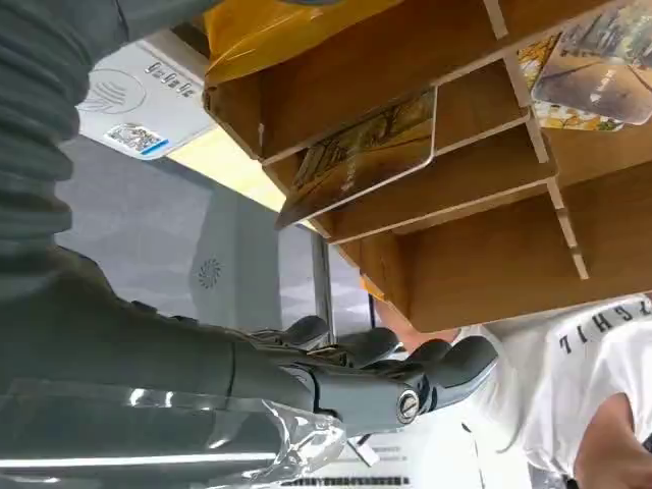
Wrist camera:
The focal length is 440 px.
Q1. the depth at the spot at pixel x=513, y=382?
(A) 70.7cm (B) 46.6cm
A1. A

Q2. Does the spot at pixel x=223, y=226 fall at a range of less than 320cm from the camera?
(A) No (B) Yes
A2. B

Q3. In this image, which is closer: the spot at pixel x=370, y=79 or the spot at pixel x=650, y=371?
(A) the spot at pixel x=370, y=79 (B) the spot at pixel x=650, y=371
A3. A

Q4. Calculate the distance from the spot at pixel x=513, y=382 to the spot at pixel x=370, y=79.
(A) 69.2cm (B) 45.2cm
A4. A

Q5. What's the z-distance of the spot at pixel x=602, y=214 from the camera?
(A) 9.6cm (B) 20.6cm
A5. B

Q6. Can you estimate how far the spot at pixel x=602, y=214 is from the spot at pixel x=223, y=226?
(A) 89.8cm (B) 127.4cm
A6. B

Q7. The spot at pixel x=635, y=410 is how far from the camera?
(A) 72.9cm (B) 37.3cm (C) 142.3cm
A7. A

